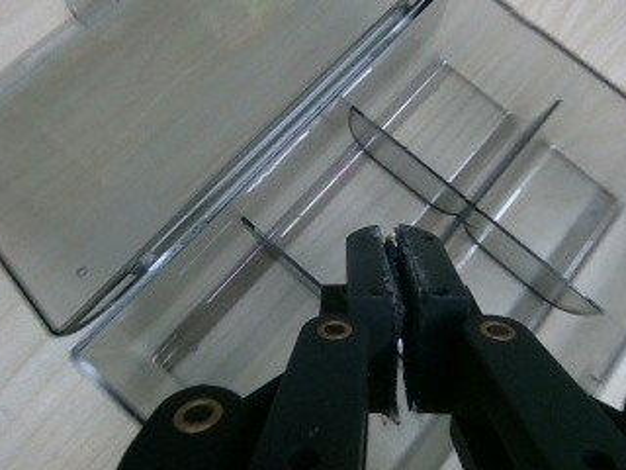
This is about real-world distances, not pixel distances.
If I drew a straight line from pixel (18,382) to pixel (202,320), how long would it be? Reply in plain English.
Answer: Pixel (202,320) lies at a distance from pixel (18,382) of about 6.9 cm.
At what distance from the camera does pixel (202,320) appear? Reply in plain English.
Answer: Along the camera's viewing axis, pixel (202,320) is 16.9 cm out.
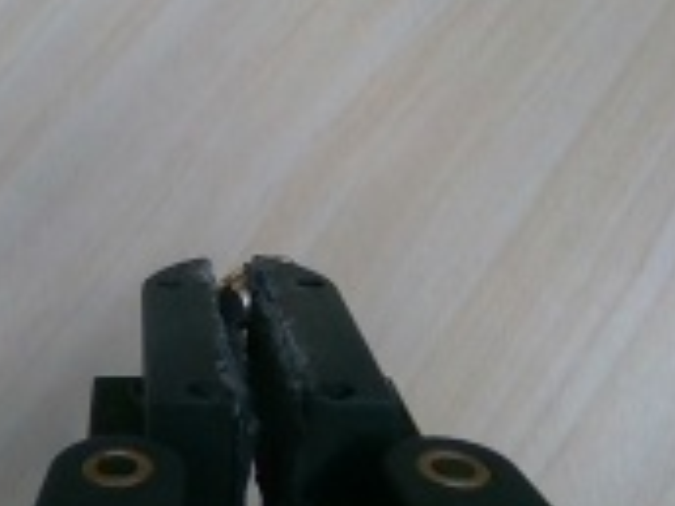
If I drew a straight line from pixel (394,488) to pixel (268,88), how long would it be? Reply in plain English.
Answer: Pixel (268,88) lies at a distance from pixel (394,488) of about 11.3 cm.
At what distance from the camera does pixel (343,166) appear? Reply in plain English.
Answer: Along the camera's viewing axis, pixel (343,166) is 16.9 cm out.
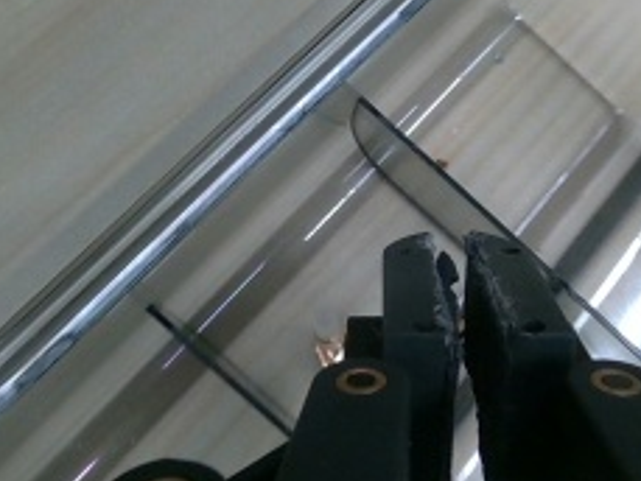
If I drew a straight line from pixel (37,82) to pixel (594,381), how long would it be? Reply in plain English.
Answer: Pixel (594,381) lies at a distance from pixel (37,82) of about 13.8 cm.
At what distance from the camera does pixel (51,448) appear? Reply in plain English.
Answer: Along the camera's viewing axis, pixel (51,448) is 13.5 cm out.
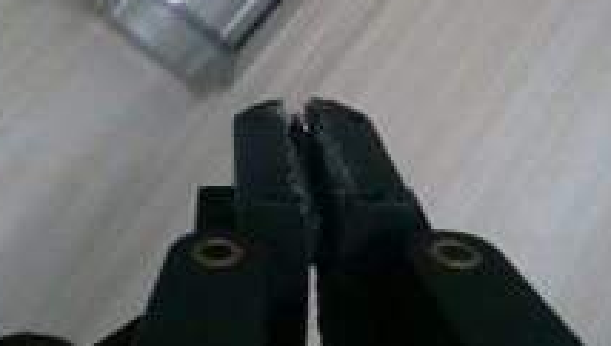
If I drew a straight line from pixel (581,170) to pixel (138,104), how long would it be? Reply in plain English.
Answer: Pixel (138,104) lies at a distance from pixel (581,170) of about 14.0 cm.
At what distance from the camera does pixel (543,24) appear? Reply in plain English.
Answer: Along the camera's viewing axis, pixel (543,24) is 21.4 cm out.
